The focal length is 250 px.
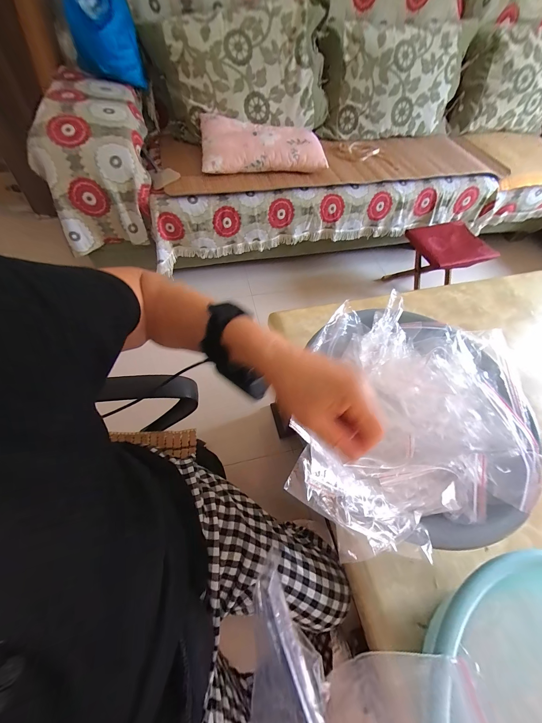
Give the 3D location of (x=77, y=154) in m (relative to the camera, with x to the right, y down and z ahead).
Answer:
(-0.636, -0.681, 0.837)

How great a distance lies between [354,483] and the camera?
289 millimetres

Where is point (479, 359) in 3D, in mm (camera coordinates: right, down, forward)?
(317, -3, 387)

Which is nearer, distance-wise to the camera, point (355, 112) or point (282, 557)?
point (282, 557)

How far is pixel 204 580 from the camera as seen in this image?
0.349 meters

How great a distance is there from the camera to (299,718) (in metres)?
0.383

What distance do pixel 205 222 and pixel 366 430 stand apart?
1.116m

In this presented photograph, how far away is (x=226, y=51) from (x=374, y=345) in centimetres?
152.7

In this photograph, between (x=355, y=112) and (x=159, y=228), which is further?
(x=355, y=112)

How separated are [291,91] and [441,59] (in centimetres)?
89.4

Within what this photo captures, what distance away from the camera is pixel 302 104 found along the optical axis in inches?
48.04

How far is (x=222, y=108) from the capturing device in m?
1.186

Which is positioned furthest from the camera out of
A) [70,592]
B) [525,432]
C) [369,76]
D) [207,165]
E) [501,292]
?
[369,76]

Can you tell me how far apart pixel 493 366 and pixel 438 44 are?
2.080m

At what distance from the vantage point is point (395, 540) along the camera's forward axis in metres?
0.269

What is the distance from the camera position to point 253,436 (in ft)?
3.225

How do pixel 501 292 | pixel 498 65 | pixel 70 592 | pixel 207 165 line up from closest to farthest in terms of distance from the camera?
1. pixel 70 592
2. pixel 501 292
3. pixel 207 165
4. pixel 498 65

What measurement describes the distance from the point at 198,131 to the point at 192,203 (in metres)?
0.458

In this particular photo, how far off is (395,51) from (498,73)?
0.729 meters

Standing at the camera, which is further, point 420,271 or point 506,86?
point 506,86

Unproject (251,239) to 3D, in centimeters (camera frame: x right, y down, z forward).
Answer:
(-8.9, -56.6, 118.2)

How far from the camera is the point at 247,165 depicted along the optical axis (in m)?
1.054

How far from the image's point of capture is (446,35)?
54.30 inches
